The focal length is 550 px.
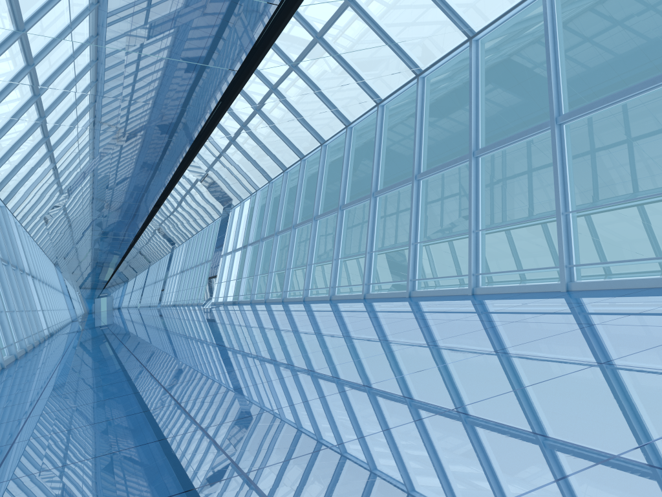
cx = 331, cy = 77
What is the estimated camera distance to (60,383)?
19.7 feet

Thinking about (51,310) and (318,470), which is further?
(51,310)

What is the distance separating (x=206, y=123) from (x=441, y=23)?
4779mm

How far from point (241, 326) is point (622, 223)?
161 ft

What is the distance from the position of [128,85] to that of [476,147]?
19.5 ft

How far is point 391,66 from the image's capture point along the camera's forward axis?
1054 centimetres

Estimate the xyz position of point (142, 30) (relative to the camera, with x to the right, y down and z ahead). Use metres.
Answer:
(-2.32, -0.59, 6.75)

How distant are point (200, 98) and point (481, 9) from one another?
4766 millimetres

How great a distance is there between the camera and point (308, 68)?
8.71 meters

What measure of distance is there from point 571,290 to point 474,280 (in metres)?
2.09

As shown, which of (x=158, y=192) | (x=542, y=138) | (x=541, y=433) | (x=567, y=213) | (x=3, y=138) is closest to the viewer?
(x=541, y=433)

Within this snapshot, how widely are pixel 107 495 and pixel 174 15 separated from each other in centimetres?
492

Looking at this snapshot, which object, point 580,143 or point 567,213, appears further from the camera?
point 580,143

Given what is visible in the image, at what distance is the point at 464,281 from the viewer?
1548 inches

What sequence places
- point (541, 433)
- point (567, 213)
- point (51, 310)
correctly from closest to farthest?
point (541, 433)
point (567, 213)
point (51, 310)

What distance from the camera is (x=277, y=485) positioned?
202 cm

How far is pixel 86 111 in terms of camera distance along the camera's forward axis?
9.61 m

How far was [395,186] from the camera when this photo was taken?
12.1 metres

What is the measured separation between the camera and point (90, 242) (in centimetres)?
2844

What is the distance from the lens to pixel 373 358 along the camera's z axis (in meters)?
4.35

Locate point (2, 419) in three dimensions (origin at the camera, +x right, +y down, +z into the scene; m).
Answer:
(-2.63, 2.73, 4.38)

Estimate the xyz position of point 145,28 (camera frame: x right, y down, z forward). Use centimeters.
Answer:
(-227, -61, 670)
